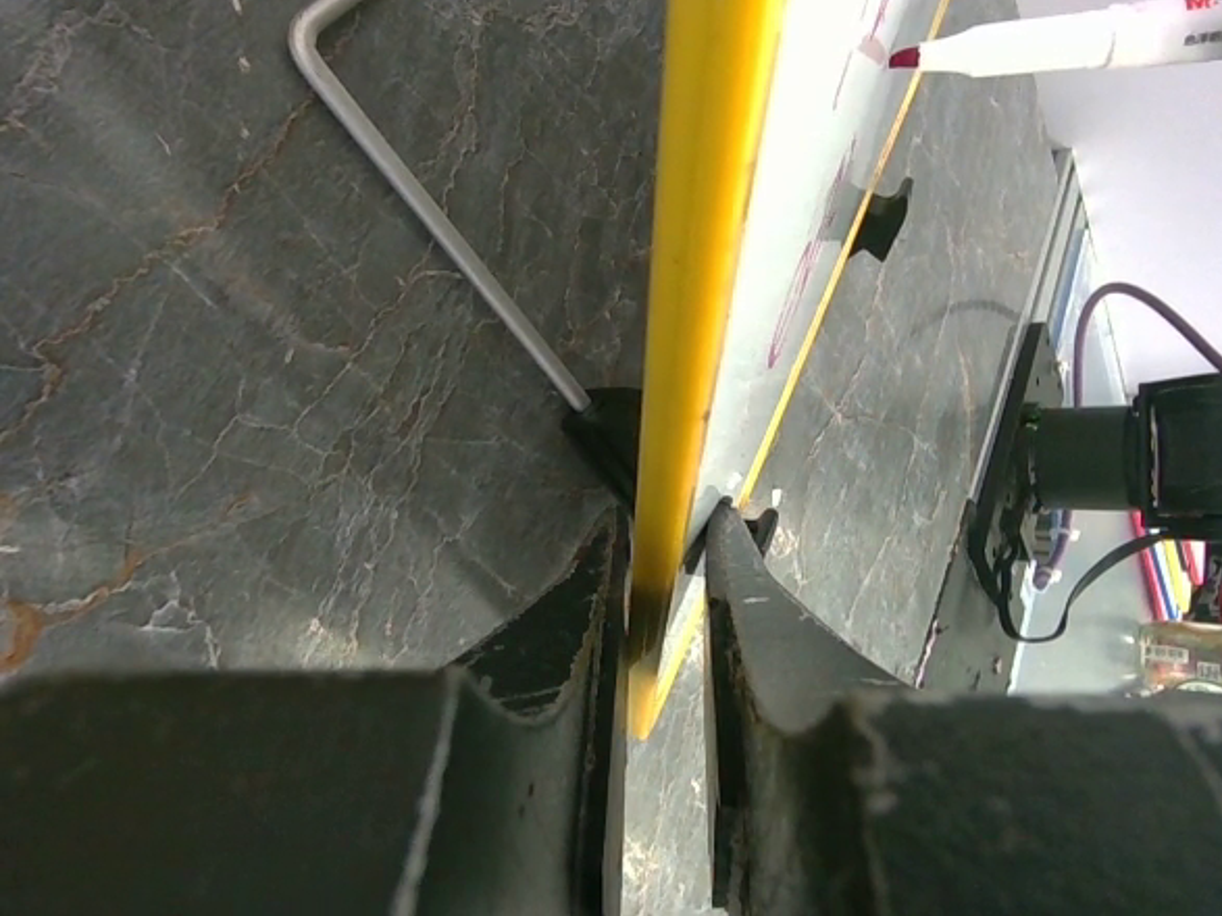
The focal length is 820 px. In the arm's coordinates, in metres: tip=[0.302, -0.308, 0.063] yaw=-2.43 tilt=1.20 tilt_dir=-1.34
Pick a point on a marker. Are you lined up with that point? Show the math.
Marker: at (1187, 28)
Going straight down, the gripper lands at: (474, 524)
Error right in the image ≈ 0.024 m
Error up in the image ≈ 0.075 m
Image right, in the arm's axes = (cos(yaw), sin(yaw)) = (cos(-2.43), sin(-2.43)) = (-0.757, -0.653)
Image up, in the arm's axes = (-sin(yaw), cos(yaw)) = (0.653, -0.757)
Move = error right × image right + error up × image up = 0.024 × (-0.757, -0.653) + 0.075 × (0.653, -0.757) = (0.031, -0.072) m
New position = tip + move = (0.302, -0.308) + (0.031, -0.072) = (0.333, -0.380) m
Length of the move = √(0.031² + (-0.072)²) = 0.078 m
Lined up (within 0.02 m)? 0.078 ≥ 0.02, so no
